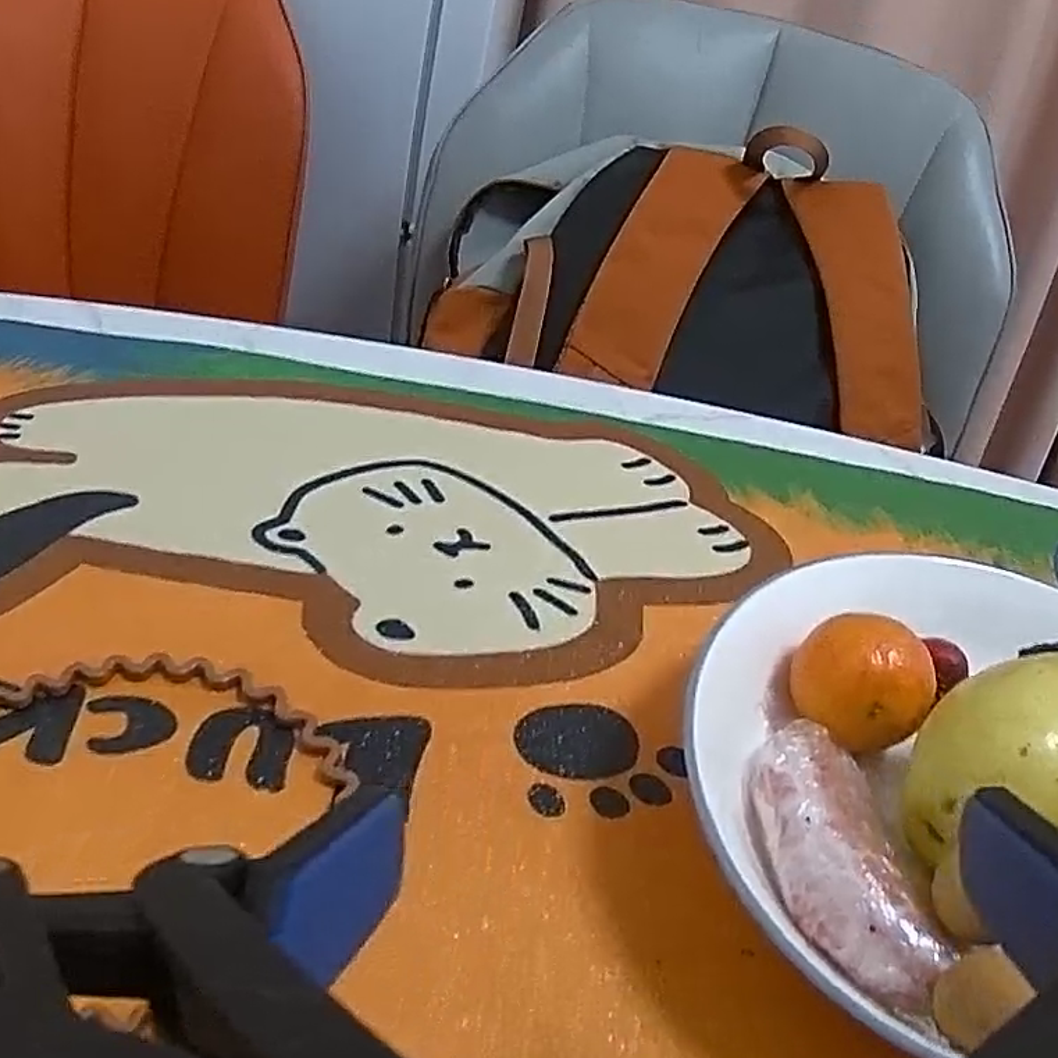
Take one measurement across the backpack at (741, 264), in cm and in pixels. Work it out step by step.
Real size ≈ 34.0 cm
Opposite edges: (465, 207), (914, 301)
Size in the image = √((914 − 465)² + (301 − 207)²) = 459 px
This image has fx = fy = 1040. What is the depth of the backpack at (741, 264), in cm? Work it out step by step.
Distance from the camera = focal length × real size / size in the image = 1040 × 34.0 / 459 = 77.0 cm
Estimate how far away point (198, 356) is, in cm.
43.4
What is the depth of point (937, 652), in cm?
32.2
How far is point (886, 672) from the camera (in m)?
0.290
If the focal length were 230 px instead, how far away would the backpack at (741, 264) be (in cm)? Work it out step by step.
Distance from the camera = focal length × real size / size in the image = 230 × 34.0 / 459 = 17.0 cm
